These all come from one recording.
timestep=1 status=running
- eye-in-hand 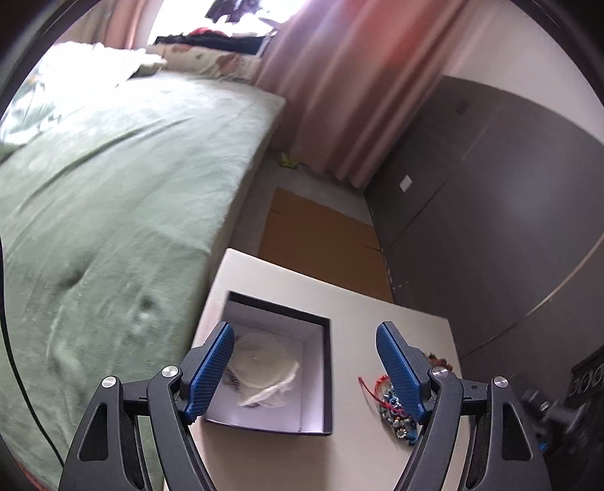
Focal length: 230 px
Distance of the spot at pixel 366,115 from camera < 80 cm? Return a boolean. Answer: false
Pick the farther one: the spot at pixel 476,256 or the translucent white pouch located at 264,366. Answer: spot at pixel 476,256
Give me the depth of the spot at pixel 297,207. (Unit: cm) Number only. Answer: 123.5
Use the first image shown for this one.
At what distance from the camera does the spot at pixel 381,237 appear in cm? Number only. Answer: 133.8
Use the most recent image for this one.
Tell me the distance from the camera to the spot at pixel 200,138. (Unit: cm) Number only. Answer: 47.1
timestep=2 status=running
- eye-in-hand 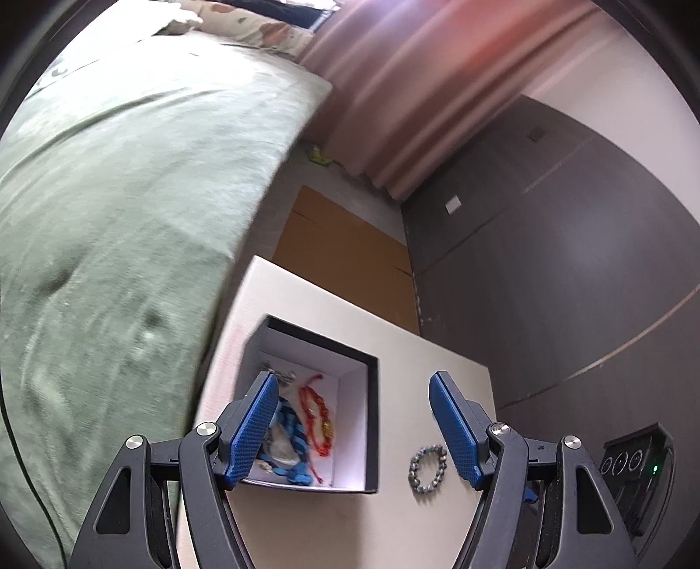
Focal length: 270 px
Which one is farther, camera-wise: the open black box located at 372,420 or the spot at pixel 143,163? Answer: spot at pixel 143,163
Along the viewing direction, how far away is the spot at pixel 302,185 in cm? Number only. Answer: 118.8
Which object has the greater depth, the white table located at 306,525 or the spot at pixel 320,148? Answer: spot at pixel 320,148
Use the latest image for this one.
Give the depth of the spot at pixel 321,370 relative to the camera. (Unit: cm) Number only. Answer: 24.1
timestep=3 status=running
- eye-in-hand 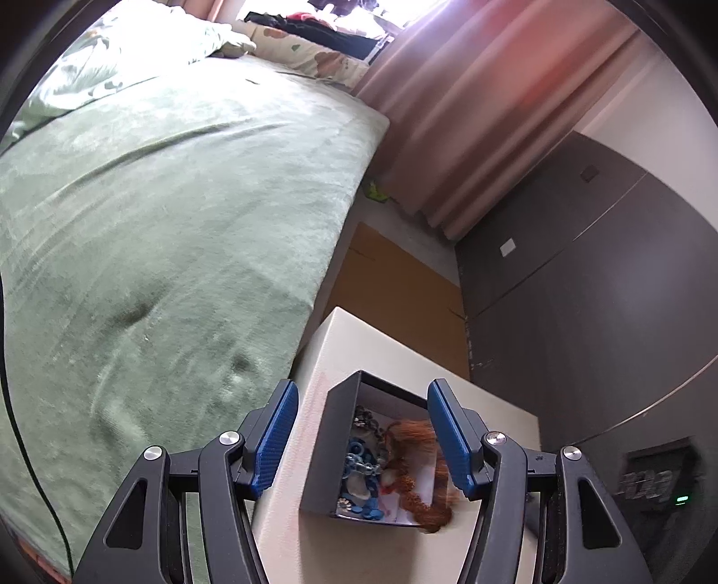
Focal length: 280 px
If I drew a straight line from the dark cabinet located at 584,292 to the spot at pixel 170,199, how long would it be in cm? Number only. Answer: 112.8
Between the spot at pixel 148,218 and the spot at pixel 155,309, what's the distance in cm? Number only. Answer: 12.1
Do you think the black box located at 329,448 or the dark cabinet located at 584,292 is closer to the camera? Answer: black box
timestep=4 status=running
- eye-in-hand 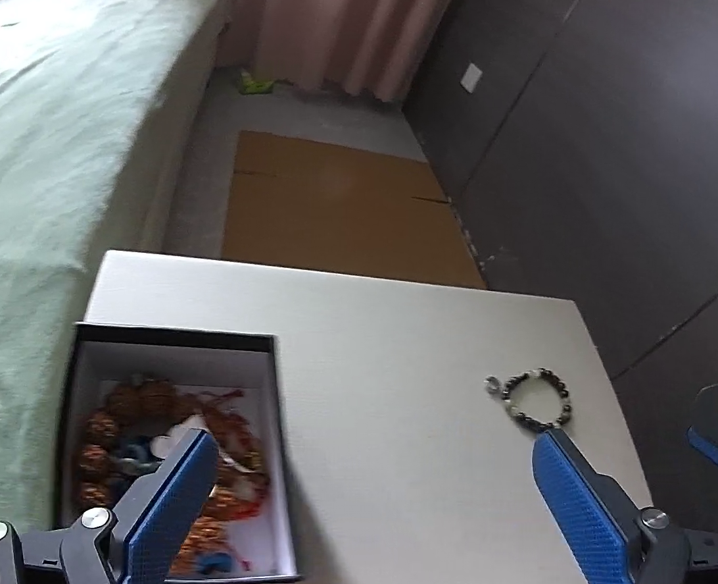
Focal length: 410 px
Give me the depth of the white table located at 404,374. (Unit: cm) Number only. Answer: 27.2
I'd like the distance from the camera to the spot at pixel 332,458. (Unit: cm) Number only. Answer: 21.9
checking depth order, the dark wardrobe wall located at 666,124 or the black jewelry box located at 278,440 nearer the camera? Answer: black jewelry box
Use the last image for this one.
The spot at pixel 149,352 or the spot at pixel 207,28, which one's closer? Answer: spot at pixel 149,352
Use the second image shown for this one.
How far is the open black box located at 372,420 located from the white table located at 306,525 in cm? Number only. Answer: 10.9
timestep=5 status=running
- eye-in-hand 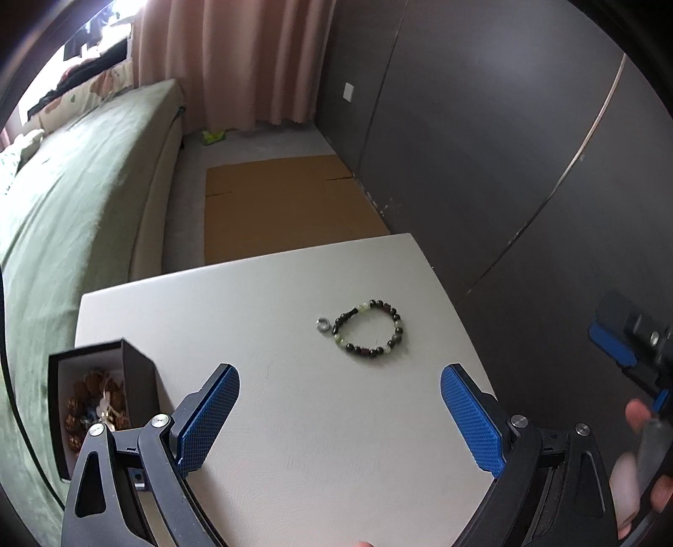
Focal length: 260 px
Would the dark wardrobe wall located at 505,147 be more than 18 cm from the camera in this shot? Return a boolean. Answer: true
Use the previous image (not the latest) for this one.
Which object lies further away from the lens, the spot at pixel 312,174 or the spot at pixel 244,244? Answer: spot at pixel 312,174
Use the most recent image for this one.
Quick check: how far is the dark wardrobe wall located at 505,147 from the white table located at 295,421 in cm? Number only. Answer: 63.3
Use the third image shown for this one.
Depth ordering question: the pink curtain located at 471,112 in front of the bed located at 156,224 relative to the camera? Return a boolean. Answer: false
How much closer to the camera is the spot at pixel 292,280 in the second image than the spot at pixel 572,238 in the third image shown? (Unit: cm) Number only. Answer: 58.1
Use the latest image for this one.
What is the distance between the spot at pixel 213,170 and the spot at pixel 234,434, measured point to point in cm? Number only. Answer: 120.7
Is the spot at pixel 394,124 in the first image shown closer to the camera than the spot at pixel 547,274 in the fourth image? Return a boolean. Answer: false
